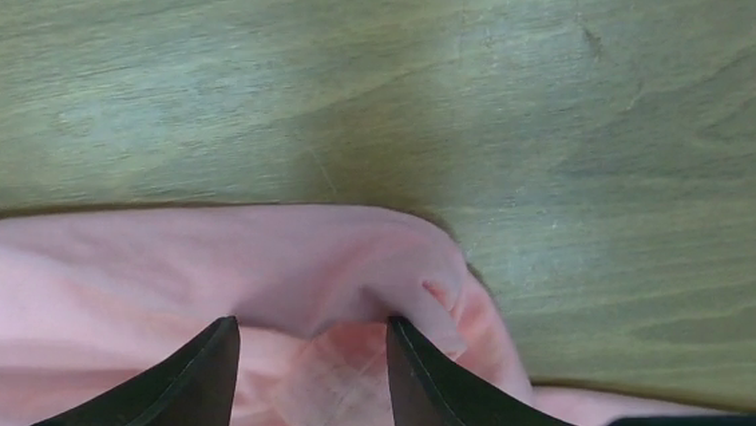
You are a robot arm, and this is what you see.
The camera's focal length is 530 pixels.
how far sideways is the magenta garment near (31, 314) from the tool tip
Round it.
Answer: 10cm to the left
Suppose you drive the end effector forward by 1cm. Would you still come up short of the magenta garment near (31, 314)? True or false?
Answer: true
